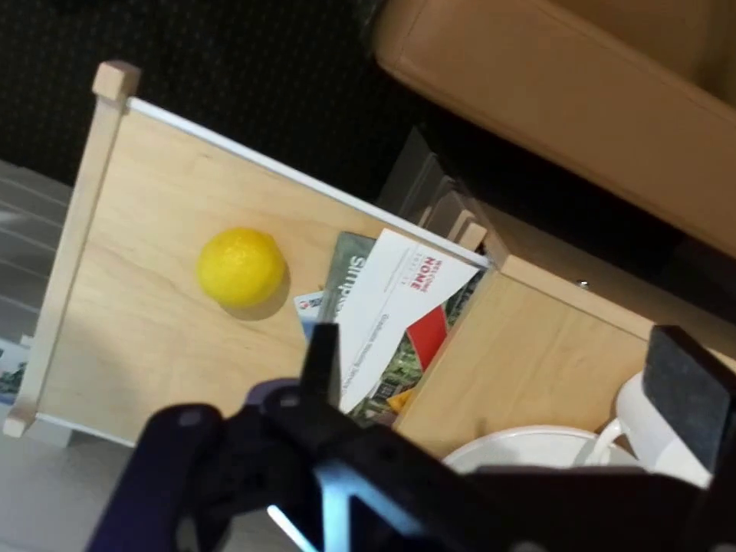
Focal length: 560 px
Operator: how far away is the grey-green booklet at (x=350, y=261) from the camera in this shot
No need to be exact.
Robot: 20 in
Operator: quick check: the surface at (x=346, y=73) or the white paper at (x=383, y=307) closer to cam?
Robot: the white paper at (x=383, y=307)
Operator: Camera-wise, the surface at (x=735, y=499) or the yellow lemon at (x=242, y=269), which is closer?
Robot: the surface at (x=735, y=499)
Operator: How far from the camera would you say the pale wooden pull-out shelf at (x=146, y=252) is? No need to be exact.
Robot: 20 in
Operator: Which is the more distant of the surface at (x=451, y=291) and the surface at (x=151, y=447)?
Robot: the surface at (x=451, y=291)
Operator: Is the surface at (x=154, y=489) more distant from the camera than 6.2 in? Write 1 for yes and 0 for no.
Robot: 0
